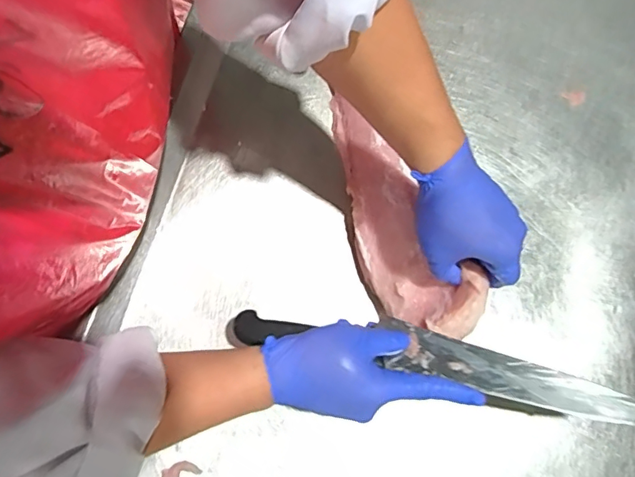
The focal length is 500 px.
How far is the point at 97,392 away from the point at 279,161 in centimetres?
32.2

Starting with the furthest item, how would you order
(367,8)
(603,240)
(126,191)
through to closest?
(603,240), (126,191), (367,8)

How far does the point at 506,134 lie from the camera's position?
1.935 ft

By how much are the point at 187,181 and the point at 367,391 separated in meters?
0.30

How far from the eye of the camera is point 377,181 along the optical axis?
512mm

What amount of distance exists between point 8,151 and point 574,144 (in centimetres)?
57.6

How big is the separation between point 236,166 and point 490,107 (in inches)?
12.13

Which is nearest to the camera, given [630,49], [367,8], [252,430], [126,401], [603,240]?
[367,8]

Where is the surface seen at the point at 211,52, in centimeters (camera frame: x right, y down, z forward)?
(-12.1, -21.3, 56.2)

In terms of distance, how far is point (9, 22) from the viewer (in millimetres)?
222

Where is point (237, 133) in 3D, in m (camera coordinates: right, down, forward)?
(-0.092, -0.120, 0.566)

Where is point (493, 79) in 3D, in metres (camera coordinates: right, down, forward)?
(0.210, -0.190, 0.603)

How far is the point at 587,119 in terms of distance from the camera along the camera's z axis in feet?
1.97

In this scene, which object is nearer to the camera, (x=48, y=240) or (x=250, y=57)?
(x=48, y=240)

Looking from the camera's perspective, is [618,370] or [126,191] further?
[618,370]

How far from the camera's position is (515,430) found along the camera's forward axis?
1.667ft

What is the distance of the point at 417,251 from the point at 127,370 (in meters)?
0.28

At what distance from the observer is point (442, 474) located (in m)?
0.50

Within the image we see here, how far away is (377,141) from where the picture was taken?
1.724ft

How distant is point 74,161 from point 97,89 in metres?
0.05

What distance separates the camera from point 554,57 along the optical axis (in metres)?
0.62

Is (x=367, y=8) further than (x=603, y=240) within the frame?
No

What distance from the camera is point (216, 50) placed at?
1.860 feet
